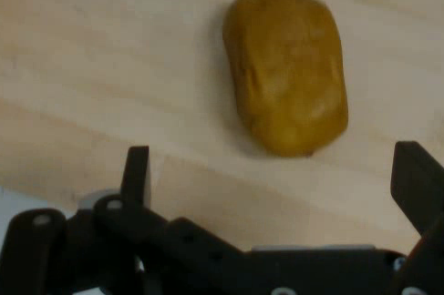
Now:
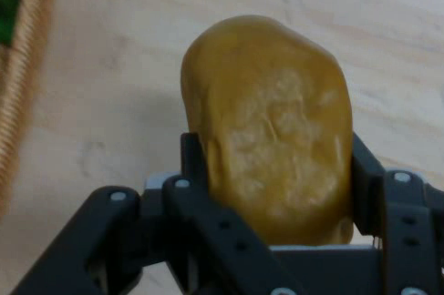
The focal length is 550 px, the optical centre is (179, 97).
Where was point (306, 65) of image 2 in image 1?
moved
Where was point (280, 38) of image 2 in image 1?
moved
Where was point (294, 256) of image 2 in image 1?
on the gripper
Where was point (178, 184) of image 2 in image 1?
on the gripper
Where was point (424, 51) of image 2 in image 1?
out of view
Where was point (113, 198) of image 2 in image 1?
on the gripper
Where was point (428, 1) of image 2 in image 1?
out of view
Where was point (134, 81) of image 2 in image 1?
out of view
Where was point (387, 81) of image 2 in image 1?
out of view
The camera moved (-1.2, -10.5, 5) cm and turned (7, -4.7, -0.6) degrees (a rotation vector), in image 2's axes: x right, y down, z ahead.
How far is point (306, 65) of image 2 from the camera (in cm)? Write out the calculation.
In image 1: it moved, so can't triangulate
Depth by eye ≈ 16.4 cm
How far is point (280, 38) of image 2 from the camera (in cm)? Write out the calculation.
In image 1: it moved, so can't triangulate
Depth by eye ≈ 17.2 cm
